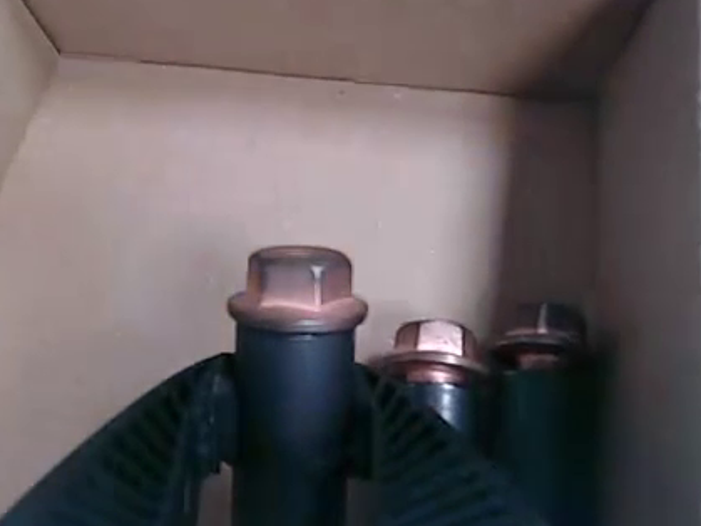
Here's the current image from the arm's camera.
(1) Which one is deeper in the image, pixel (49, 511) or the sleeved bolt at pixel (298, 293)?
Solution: the sleeved bolt at pixel (298, 293)
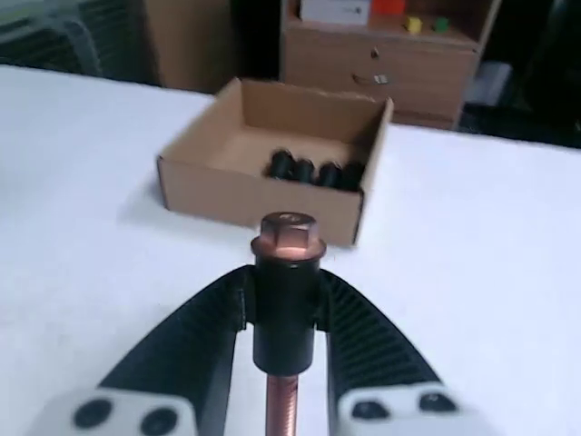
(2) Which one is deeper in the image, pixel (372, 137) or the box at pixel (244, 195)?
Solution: pixel (372, 137)
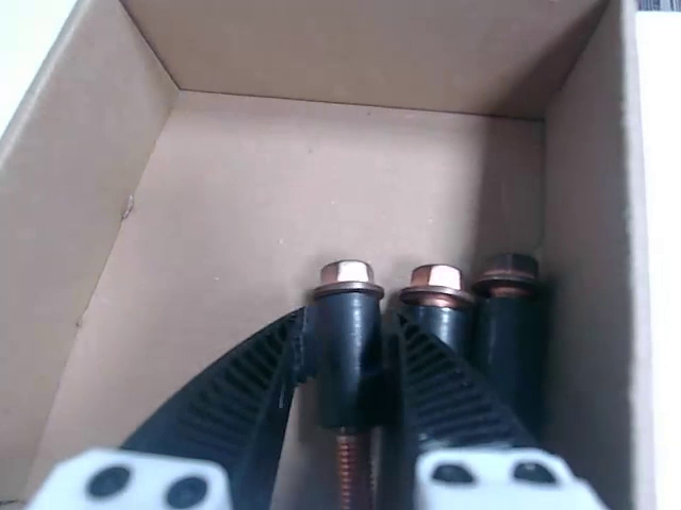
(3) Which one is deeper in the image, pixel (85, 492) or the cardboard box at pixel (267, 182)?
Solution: the cardboard box at pixel (267, 182)
